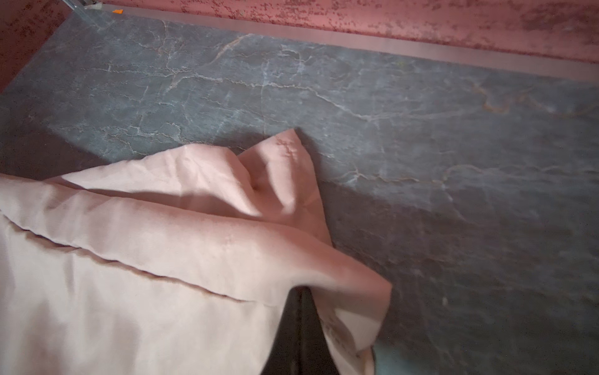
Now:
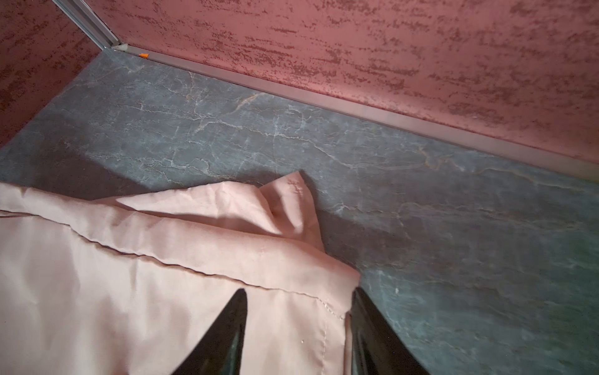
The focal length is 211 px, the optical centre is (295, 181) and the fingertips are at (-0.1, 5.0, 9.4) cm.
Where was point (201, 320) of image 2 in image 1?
[152, 339]
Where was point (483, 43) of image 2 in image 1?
out of view
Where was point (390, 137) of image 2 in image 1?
[427, 72]
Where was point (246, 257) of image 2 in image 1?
[205, 253]
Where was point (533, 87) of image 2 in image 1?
out of view
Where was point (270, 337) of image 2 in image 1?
[248, 371]
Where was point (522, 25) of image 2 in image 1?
out of view
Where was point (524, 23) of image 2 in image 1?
out of view
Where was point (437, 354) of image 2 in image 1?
out of view
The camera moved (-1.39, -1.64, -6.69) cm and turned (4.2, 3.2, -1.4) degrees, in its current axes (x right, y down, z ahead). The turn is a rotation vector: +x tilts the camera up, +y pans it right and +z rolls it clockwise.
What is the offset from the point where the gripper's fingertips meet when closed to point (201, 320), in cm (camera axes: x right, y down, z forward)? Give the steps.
Same point in image 1: (152, 339)
Lens distortion: small
With the camera's turn undone = (152, 339) rotated by (-4.2, -3.2, 1.4) degrees = (120, 368)
Parallax in x = 120 - 201 = -81 px
Pixels from centre = 120 - 295 = -175 px
Depth = (focal length · move right - pixels from centre · move ahead) / parallax = (211 · (-1.39) - (-175) · (-6.69)) / (-81) = (-293.29 - 1170.75) / (-81) = -1464.04 / (-81) = 18.1 cm
Right of the camera ≈ -8.0 cm
Down from the camera ≈ 11.2 cm
Offset = (right, down, depth) - fingertips = (-8.0, 11.2, 18.1) - (-0.1, 5.0, 9.4) = (-7.9, 6.2, 8.7) cm
Between the fingers? no
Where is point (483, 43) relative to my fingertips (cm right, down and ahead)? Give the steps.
Same point in image 1: out of view, so can't triangulate
Depth by eye ≈ 16.9 cm
Right of the camera ≈ 15.1 cm
Down from the camera ≈ -10.4 cm
Offset = (right, down, depth) - fingertips = (15.1, -10.4, 16.9) - (-0.1, 5.0, 9.4) = (15.2, -15.4, 7.5) cm
Between the fingers? no
